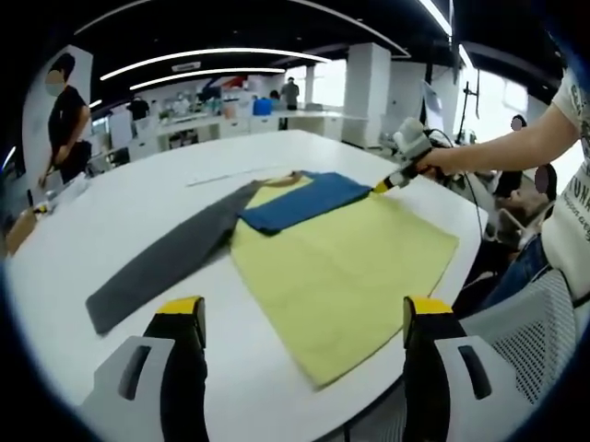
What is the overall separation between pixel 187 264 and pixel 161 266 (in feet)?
0.158

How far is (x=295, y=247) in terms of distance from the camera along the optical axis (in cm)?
29.6

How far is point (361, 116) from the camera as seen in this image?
3.637m

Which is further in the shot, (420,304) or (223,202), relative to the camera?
(223,202)

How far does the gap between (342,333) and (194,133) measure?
5059 mm

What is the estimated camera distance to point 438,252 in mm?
288

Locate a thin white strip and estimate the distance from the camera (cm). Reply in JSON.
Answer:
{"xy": [230, 175], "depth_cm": 53.1}

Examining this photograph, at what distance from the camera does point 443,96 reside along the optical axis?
2697 mm

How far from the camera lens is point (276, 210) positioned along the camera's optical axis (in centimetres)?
37.5

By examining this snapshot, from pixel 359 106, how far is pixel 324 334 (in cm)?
439.6

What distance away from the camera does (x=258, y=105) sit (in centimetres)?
226.2

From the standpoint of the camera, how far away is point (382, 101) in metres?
3.494

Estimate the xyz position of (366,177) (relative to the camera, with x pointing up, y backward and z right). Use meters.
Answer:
(0.123, -0.562, 0.191)

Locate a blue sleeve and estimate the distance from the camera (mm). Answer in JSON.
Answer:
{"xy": [300, 201], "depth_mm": 409}

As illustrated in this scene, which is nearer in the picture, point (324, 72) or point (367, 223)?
point (367, 223)

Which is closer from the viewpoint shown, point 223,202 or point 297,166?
point 223,202

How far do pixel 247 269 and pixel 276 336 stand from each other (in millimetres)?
106

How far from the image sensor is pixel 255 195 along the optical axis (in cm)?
42.7

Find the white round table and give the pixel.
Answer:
(111, 212)

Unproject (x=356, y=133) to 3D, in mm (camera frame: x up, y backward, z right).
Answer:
(1813, -3798, 1133)

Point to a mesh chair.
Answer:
(535, 322)

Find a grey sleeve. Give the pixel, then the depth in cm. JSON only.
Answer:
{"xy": [166, 262], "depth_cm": 24.5}
